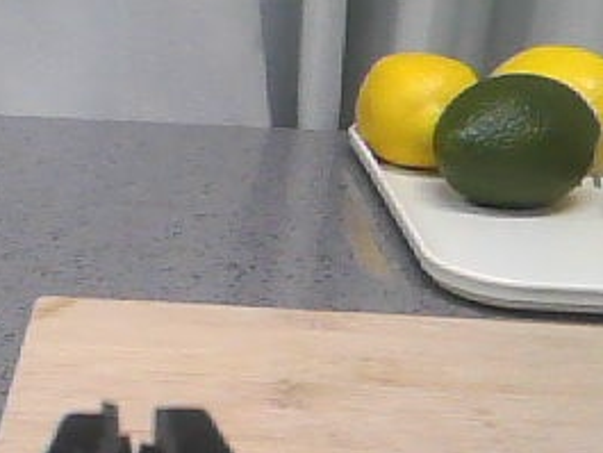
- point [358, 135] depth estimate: 649 mm
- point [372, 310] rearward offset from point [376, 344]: 65 mm
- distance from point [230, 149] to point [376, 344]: 299 mm
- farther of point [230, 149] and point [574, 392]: Point [230, 149]
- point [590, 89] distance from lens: 626 mm
